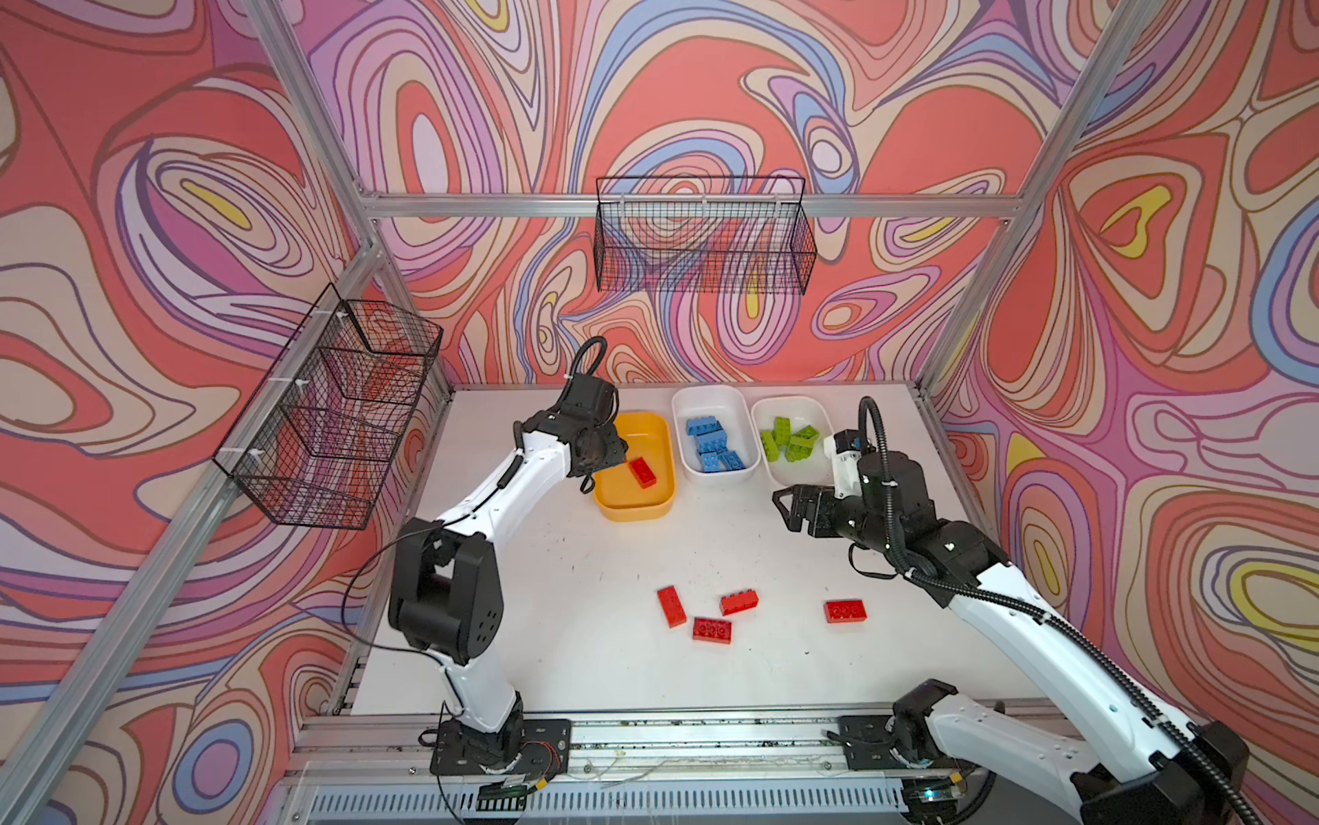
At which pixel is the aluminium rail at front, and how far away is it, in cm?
(626, 768), 73.7 cm
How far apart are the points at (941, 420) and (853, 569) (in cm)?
75.3
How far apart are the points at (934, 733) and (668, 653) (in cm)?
39.5
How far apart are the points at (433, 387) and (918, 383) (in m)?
1.216
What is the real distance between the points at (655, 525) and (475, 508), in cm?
51.5
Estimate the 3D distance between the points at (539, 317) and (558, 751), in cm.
84.4
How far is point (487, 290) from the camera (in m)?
1.083
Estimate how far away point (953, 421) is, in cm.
119.7
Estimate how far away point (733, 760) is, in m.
0.736
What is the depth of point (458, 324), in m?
1.148
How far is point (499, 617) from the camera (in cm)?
52.4
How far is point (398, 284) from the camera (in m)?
1.035
